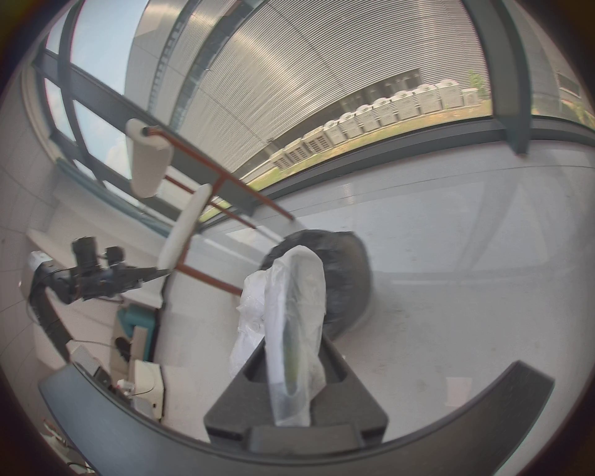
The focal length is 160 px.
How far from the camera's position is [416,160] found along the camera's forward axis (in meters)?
0.484

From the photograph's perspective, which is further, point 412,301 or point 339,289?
point 412,301

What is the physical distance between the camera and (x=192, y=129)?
2.356ft

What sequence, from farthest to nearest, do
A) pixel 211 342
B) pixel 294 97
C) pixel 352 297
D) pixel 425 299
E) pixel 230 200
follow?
pixel 230 200
pixel 211 342
pixel 294 97
pixel 425 299
pixel 352 297

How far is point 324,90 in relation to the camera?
1.516 feet

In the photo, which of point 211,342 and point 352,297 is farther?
point 211,342

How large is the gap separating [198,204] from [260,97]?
507mm

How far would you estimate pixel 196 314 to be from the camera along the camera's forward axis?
3.516 feet

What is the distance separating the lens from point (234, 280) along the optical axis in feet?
3.031

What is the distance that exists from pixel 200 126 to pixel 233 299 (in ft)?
3.246

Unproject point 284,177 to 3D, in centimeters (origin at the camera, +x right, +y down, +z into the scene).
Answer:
(-7.4, -37.9, 96.0)

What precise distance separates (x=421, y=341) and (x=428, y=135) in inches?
26.38

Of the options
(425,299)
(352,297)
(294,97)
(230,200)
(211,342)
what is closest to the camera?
(352,297)

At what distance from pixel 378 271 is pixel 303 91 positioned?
0.690 m

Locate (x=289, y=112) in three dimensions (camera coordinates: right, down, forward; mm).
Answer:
(-27, -536, 576)

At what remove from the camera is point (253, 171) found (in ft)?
3.196

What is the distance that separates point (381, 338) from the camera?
0.340 m

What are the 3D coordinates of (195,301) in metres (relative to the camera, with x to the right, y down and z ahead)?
(-0.865, 0.534, 1.186)

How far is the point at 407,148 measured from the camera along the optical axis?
19.12 inches

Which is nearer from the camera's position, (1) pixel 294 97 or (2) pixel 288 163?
(1) pixel 294 97

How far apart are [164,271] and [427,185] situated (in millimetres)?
861

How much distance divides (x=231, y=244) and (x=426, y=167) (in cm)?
124.0

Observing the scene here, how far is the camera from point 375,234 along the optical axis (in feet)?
1.600
